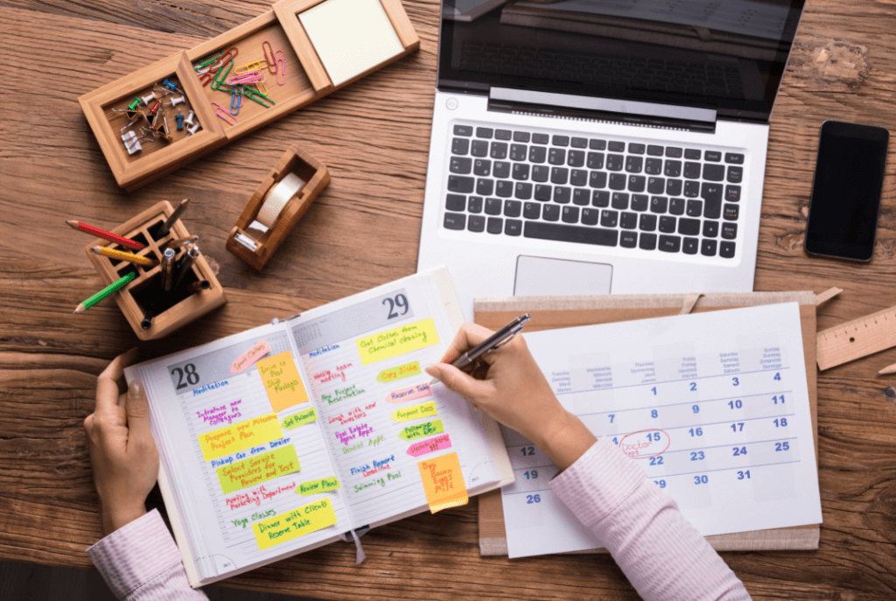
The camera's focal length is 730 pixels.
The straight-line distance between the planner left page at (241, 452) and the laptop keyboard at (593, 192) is 41 centimetres.
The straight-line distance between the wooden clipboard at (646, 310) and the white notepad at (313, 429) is 33 centimetres.
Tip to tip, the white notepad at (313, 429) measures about 32 centimetres.
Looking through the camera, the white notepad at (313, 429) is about 68 centimetres away.
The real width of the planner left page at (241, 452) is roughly 15 centimetres.
